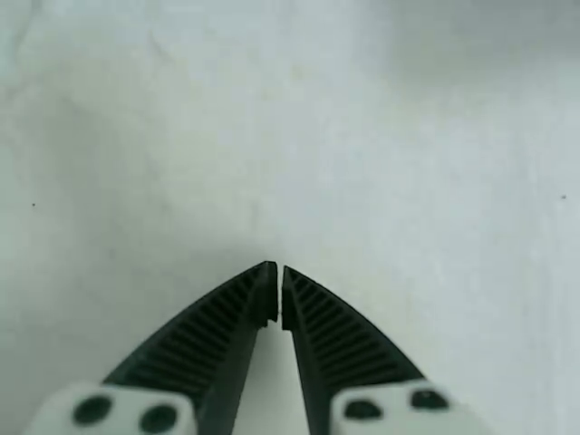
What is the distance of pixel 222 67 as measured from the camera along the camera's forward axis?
148 millimetres

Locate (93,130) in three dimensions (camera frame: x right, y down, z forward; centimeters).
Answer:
(-7.5, -3.2, 14.9)

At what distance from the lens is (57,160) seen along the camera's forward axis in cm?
14.8

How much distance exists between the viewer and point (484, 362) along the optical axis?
132mm

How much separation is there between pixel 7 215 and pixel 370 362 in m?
0.138

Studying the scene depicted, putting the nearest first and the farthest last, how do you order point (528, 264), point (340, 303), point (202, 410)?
point (202, 410) < point (340, 303) < point (528, 264)

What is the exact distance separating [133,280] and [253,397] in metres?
0.057

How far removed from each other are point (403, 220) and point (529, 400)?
0.226 ft

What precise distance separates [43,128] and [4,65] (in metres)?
0.031

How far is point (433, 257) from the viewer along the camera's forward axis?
0.447 ft

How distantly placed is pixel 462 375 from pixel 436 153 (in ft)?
0.240

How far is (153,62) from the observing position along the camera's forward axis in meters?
0.150

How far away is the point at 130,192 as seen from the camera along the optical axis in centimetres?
14.6

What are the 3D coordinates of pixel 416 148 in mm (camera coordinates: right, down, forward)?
(40, -24, 140)

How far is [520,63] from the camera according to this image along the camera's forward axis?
0.462 feet

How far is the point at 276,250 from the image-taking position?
5.52 inches

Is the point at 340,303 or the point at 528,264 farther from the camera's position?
the point at 528,264

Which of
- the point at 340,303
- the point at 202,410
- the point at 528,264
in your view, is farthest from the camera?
the point at 528,264

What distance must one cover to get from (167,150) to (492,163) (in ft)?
0.370

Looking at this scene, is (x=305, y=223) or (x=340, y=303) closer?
(x=340, y=303)

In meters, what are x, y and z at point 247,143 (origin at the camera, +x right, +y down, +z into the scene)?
(-0.018, -0.026, 0.145)

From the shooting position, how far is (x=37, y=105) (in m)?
0.151

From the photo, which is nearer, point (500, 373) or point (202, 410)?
point (202, 410)
